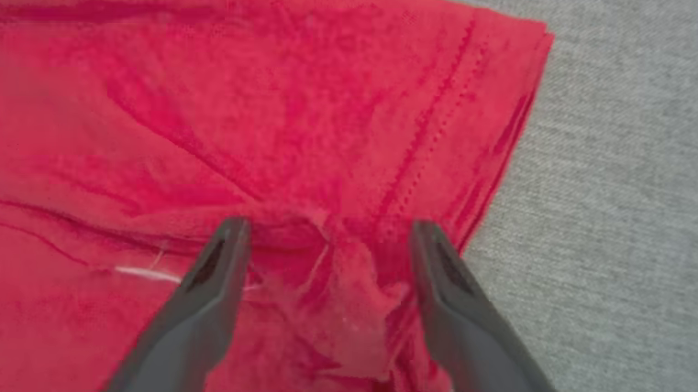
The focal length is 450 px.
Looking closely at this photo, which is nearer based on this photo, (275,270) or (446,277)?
(446,277)

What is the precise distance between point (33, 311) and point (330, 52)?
115 millimetres

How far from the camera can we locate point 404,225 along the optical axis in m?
0.114

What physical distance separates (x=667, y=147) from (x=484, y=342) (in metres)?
0.075

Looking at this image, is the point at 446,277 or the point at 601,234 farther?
the point at 601,234

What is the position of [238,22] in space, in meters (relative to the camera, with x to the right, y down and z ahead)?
(-0.031, -0.049, 0.124)

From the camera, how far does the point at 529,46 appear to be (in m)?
0.116

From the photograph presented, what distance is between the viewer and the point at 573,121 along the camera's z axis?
0.116 meters

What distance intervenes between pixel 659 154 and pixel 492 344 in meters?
0.073

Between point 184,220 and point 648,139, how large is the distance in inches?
4.66

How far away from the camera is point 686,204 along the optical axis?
0.112 m

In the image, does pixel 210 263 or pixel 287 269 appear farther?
pixel 287 269

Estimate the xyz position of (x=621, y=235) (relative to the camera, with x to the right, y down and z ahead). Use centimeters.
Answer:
(6.5, 0.9, 11.3)

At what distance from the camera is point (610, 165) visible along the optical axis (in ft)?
0.375

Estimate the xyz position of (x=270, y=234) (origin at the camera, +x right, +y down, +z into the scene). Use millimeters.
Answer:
(-21, 10, 117)

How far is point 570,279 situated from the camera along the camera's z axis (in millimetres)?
113

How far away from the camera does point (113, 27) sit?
12.9 centimetres

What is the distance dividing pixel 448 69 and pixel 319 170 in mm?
42

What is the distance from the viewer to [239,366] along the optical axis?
0.118 meters

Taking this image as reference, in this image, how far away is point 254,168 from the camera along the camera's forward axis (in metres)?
0.121
